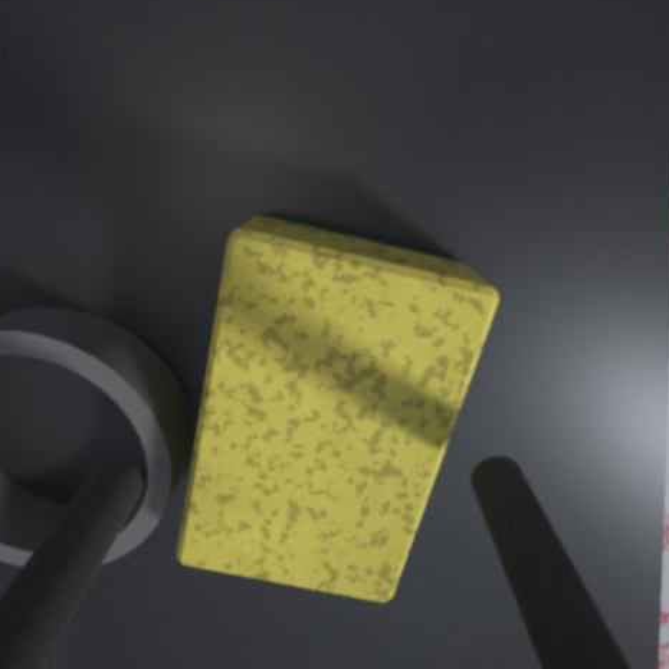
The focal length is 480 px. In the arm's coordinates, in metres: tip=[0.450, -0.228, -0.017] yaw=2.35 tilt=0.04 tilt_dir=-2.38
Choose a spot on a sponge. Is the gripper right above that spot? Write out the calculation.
Sponge: at (327, 404)
Spot straight below the gripper: (308, 454)
Gap right in the image ≈ 0.006 m
Gap up in the image ≈ 0.016 m
Image right, in the arm's axes = (cos(yaw), sin(yaw)) = (cos(2.35), sin(2.35)) = (-0.703, 0.711)
Image up, in the arm's axes = (-sin(yaw), cos(yaw)) = (-0.711, -0.703)
Move = gap right × image right + gap up × image up = 0.006 × (-0.703, 0.711) + 0.016 × (-0.711, -0.703) = (-0.016, -0.007) m
Target = tip + move = (0.450, -0.228) + (-0.016, -0.007) = (0.434, -0.235) m
Length of the move = √((-0.016)² + (-0.007)²) = 0.017 m
Lined up (within 0.02 m)? 0.017 < 0.02, so yes
